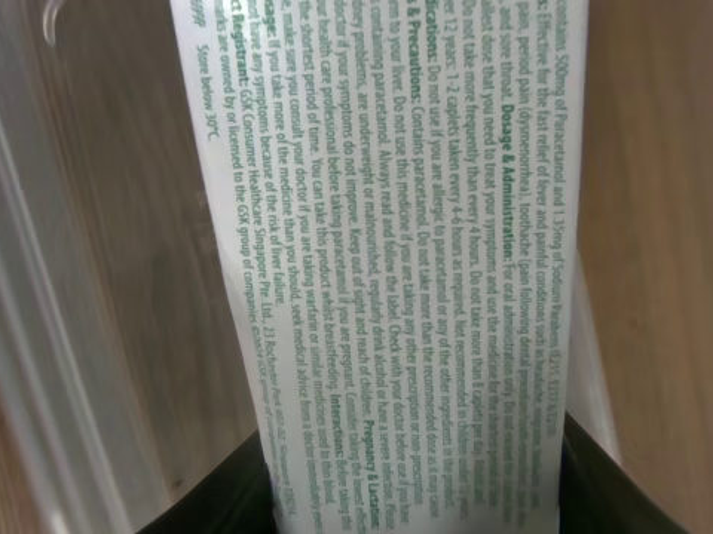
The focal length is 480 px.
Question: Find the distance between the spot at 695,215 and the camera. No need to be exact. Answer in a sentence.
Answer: The camera depth at the spot at 695,215 is 31 centimetres.

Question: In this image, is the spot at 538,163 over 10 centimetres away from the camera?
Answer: no

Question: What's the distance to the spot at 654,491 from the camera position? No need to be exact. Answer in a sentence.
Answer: The spot at 654,491 has a depth from the camera of 29 centimetres.

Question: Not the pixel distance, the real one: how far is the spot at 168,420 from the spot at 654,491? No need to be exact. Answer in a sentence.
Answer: The distance of the spot at 168,420 from the spot at 654,491 is about 29 centimetres.

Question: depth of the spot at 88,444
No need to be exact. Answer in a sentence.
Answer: The estimated depth of the spot at 88,444 from the camera is 18 centimetres.

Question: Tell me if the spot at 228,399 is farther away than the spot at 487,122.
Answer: yes

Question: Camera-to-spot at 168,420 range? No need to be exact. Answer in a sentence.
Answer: The camera sees the spot at 168,420 at a depth of 19 centimetres.

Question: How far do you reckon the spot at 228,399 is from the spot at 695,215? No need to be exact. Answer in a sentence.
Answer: The distance from the spot at 228,399 to the spot at 695,215 is 32 centimetres.

